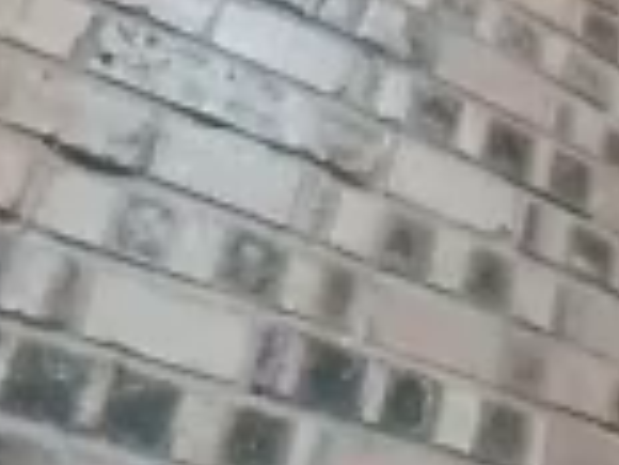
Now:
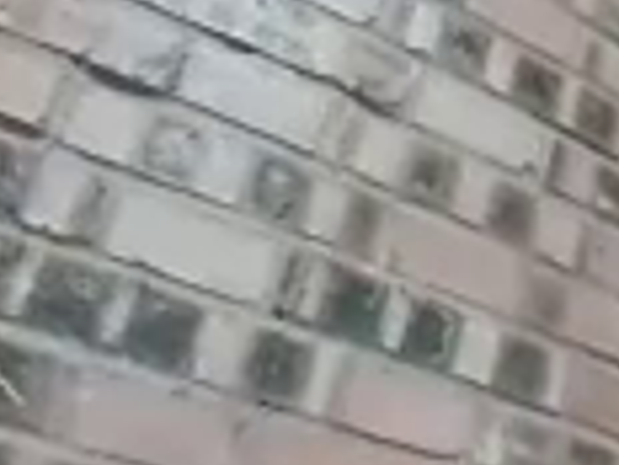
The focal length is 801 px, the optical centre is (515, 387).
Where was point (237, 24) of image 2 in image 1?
[207, 99]
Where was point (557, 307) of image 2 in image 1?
[536, 370]
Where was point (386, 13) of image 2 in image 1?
[357, 82]
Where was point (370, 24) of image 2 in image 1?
[341, 94]
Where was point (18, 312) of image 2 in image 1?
out of view
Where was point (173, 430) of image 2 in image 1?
out of view
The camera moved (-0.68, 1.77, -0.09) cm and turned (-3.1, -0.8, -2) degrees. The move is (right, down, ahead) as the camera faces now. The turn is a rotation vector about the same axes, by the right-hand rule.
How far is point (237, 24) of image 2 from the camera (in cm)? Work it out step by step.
In image 1: (207, 99)
Lens distortion: too large to triangulate
Estimated depth ≈ 54.7 cm
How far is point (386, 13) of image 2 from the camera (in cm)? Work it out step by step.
In image 1: (357, 82)
Lens distortion: too large to triangulate
Estimated depth ≈ 60.8 cm
